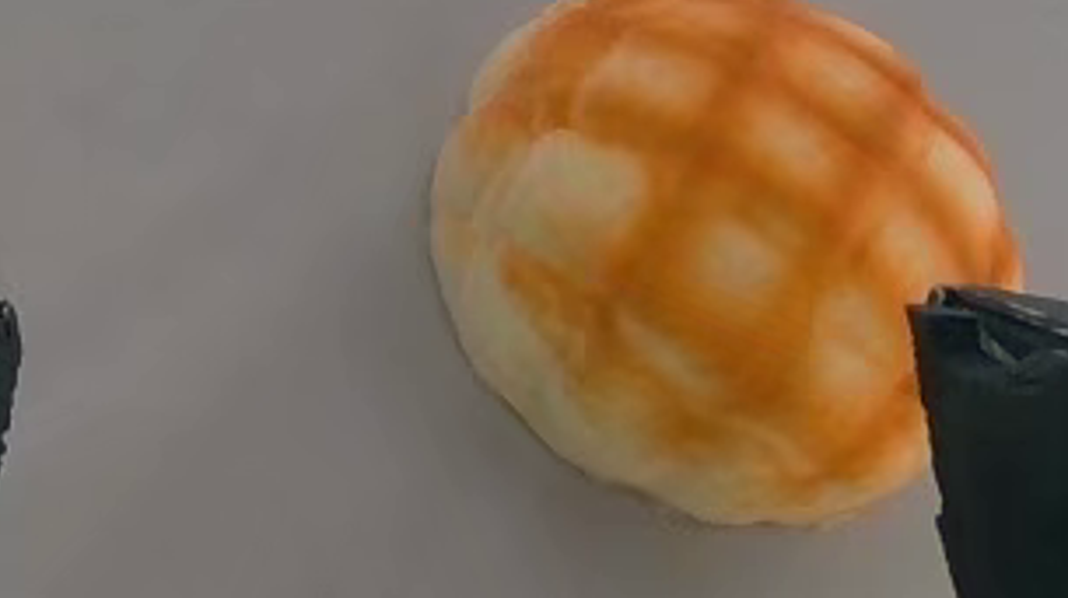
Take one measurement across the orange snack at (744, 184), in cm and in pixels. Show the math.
True span ≈ 7.7 cm
Endpoints: (594, 474), (833, 15)
Apparent span = √((833 − 594)² + (474 − 15)²) = 517 px
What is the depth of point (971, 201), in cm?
19.4
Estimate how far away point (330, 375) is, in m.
0.201
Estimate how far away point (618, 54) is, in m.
0.196
